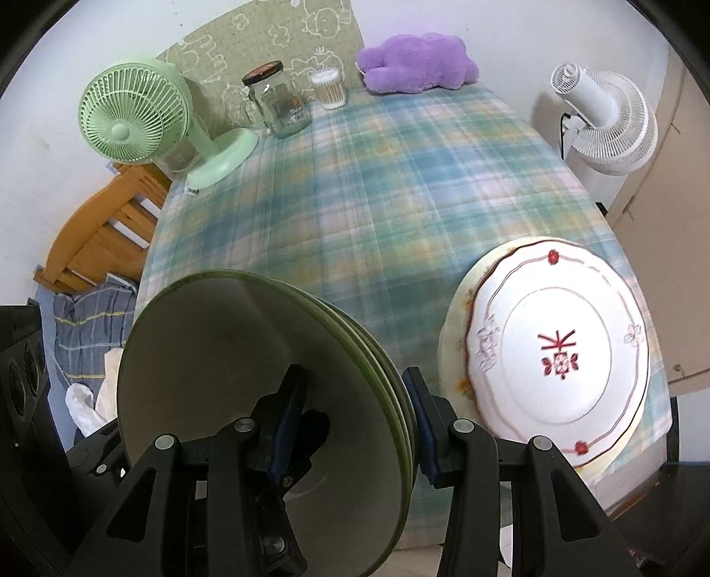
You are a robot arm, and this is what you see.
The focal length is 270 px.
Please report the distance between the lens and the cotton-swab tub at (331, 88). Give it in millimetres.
383

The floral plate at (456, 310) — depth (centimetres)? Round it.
19

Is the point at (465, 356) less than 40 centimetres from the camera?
yes

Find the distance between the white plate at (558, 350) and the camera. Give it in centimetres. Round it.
17

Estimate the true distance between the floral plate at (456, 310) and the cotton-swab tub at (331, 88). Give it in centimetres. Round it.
45

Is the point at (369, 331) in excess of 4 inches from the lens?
yes

